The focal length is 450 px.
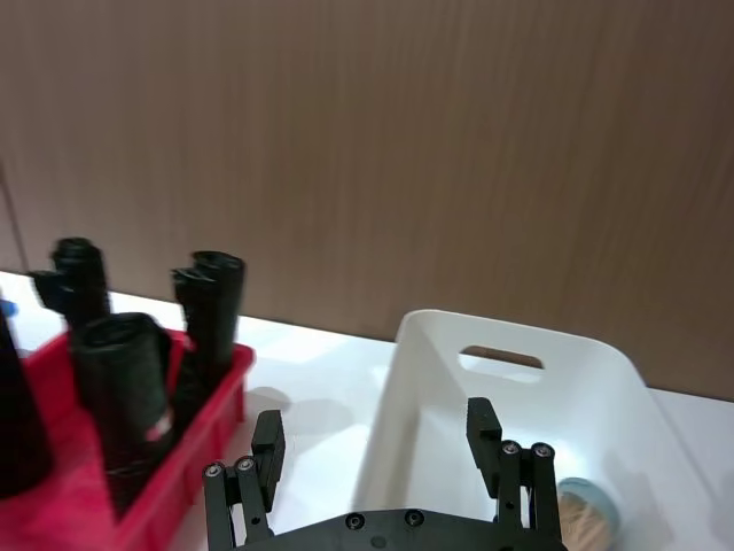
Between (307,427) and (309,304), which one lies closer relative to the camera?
(307,427)

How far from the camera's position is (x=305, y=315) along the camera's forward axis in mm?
594

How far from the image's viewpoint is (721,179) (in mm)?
444

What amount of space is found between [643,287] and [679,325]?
6.7 centimetres

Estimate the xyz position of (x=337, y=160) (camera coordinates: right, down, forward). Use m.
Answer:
(-0.030, -0.129, 0.501)

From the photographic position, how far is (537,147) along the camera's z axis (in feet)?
1.510

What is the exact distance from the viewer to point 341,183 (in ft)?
1.679

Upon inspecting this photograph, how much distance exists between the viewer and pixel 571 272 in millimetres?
509

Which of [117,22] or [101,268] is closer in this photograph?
[101,268]

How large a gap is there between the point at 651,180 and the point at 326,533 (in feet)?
1.598

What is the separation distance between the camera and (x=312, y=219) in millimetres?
536

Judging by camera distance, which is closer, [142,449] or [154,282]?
[142,449]

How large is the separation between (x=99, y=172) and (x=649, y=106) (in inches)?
24.34

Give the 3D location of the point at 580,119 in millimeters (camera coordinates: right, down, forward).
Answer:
(213, -154, 443)

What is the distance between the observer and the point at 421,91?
1.499 ft

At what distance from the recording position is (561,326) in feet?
1.771

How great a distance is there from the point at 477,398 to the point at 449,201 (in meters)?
0.369

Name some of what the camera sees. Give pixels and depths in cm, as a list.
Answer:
- white box (424,333): 42.9 cm
